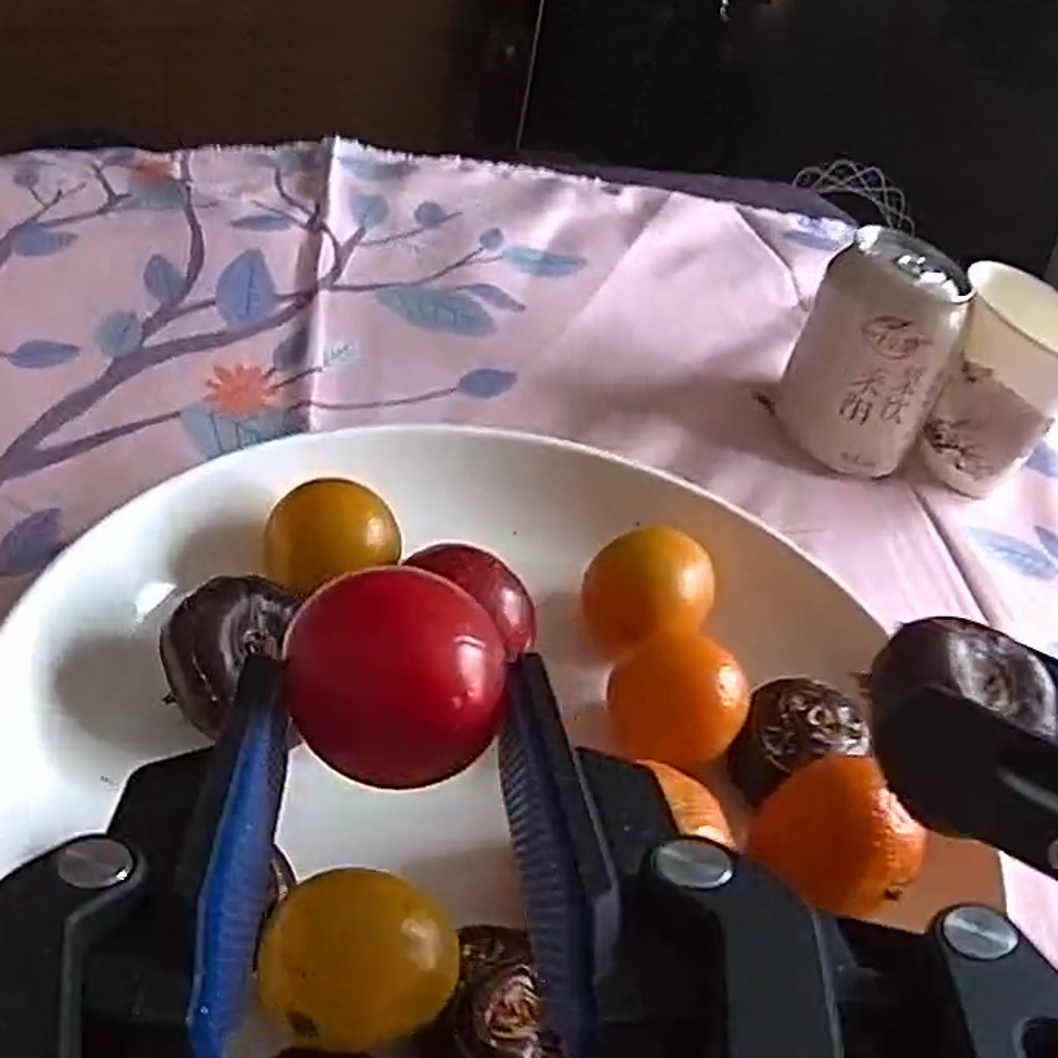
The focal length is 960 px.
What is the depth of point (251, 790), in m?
0.10
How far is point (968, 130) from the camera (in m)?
1.11
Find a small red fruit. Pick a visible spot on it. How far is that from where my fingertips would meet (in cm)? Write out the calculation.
Where the fingertips would meet: pixel (386, 698), depth ≈ 13.1 cm
Small red fruit: pixel (397, 665), depth ≈ 10.8 cm
Forward = object depth - fingertip depth = 10.8 - 13.1 = -2.3 cm
Right of the fingertips ≈ 0.1 cm
Down from the fingertips ≈ -1.0 cm
Distance = sqrt(forward^2 + right^2 + down^2) = sqrt((-2.3)^2 + 0.1^2 + (-1.0)^2) = 2.5 cm
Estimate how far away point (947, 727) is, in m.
0.12
